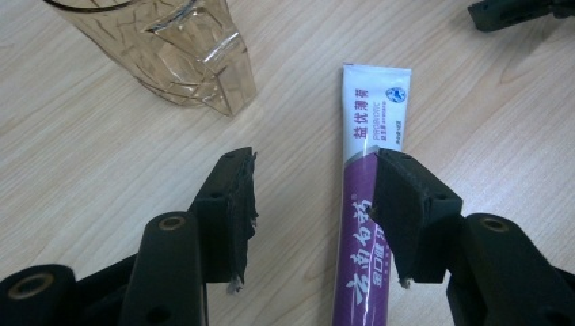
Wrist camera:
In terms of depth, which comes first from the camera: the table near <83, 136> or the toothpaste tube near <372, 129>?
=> The toothpaste tube.
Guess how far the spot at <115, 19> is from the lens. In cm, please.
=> Roughly 11.7 cm.
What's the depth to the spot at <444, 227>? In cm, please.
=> Roughly 7.4 cm.
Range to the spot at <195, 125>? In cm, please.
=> Roughly 20.7 cm.
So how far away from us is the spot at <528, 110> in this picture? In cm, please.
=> Roughly 19.7 cm.
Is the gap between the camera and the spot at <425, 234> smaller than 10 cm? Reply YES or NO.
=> YES.
